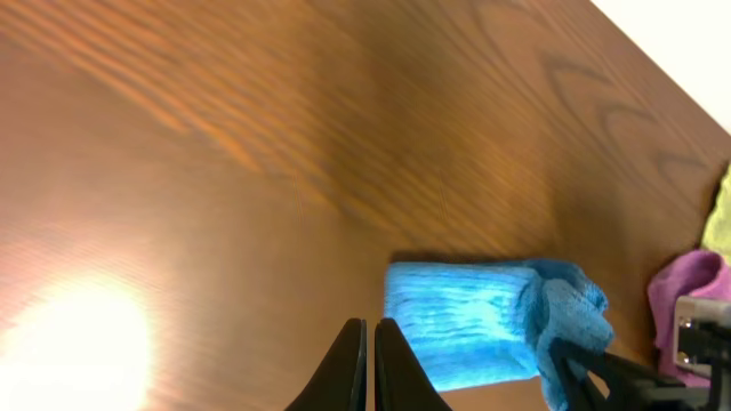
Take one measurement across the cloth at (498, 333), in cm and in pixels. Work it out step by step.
True size ≈ 11.2 cm
Edge pixels: (498, 262), (498, 383)
Apparent size = 383 − 262 = 121 px
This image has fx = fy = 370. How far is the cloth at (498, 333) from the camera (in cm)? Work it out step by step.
Distance from the camera = focal length × true size / apparent size = 370 × 11.2 / 121 = 34.2 cm
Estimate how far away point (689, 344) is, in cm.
18.7
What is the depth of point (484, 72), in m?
0.37
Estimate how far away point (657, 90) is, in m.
0.46
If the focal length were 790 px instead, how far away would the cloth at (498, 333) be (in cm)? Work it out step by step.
Distance from the camera = focal length × true size / apparent size = 790 × 11.2 / 121 = 73.1 cm
